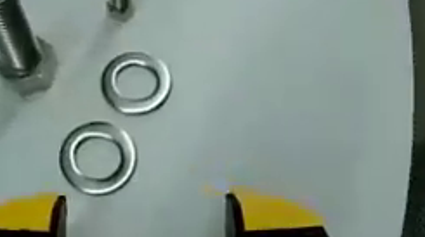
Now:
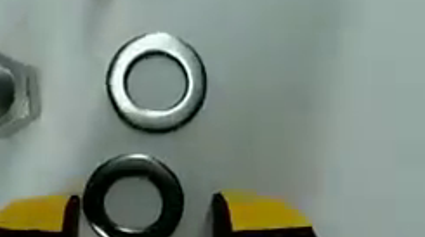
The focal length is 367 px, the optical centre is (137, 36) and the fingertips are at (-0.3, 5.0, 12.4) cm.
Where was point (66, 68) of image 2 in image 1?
[77, 61]
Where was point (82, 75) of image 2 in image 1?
[87, 68]
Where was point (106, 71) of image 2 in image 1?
[104, 67]
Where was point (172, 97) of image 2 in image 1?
[145, 94]
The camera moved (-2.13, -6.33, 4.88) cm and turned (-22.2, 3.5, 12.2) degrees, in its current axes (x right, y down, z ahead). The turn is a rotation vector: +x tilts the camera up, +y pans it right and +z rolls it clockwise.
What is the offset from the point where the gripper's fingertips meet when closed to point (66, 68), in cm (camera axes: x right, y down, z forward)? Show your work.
Same point in image 1: (77, 61)
Lens distortion: small
With the camera's turn undone = (77, 61) rotated by (22.2, -3.5, -12.2) degrees = (42, -69)
Shift in y = -69 - 68 = -137 px
Pixels from centre = -69 - 36 = -105 px
Depth = (focal length · move down - pixels from centre · move ahead) / shift = (367 · (-6.33) - (-105) · 4.88) / (-137) = (-2323.11 - (-512.4)) / (-137) = -1810.71 / (-137) = 13.2 cm
Right of the camera = (x - centre x) · depth / focal length = (66 - 137) · 13.2 / 367 = -2.6 cm
Down from the camera = (y - centre y) · depth / focal length = (68 - 36) · 13.2 / 367 = 1.2 cm
Offset = (right, down, depth) - fingertips = (-2.6, 1.2, 13.2) - (-0.3, 5.0, 12.4) = (-2.3, -3.8, 0.8) cm
Between the fingers? no
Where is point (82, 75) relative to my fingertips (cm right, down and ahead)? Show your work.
Same point in image 1: (87, 68)
Lens distortion: small
With the camera's turn undone = (87, 68) rotated by (22.2, -3.5, -12.2) degrees = (54, -64)
Shift in y = -64 - 75 = -139 px
Pixels from centre = -64 - 36 = -100 px
Depth = (focal length · move down - pixels from centre · move ahead) / shift = (367 · (-6.33) - (-100) · 4.88) / (-139) = (-2323.11 - (-488)) / (-139) = -1835.11 / (-139) = 13.2 cm
Right of the camera = (x - centre x) · depth / focal length = (82 - 137) · 13.2 / 367 = -2.0 cm
Down from the camera = (y - centre y) · depth / focal length = (75 - 36) · 13.2 / 367 = 1.4 cm
Offset = (right, down, depth) - fingertips = (-2.0, 1.4, 13.2) - (-0.3, 5.0, 12.4) = (-1.7, -3.6, 0.8) cm
Between the fingers? no
